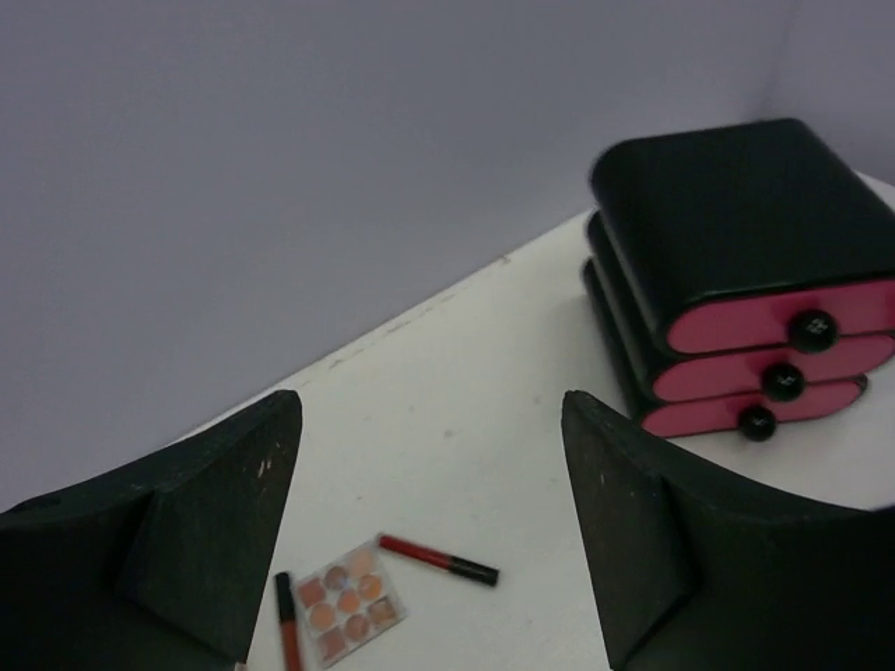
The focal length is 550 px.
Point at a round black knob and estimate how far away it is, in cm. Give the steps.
Location: (813, 329)
Endpoints: (813, 311), (813, 352)
Size in the image = 352 - 311 = 41 px
Real size ≈ 2.8 cm
Distance = focal length * real size / size in the image = 550 * 2.8 / 41 = 37.6 cm
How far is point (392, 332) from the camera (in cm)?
58.7
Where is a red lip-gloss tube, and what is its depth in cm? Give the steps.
Location: (455, 565)
Endpoints: (378, 541), (497, 578)
Size in the image = sqrt((497 - 378)^2 + (578 - 541)^2) = 125 px
Real size ≈ 9.8 cm
Distance = focal length * real size / size in the image = 550 * 9.8 / 125 = 43.1 cm
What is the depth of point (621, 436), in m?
0.10
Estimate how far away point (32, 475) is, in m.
0.47
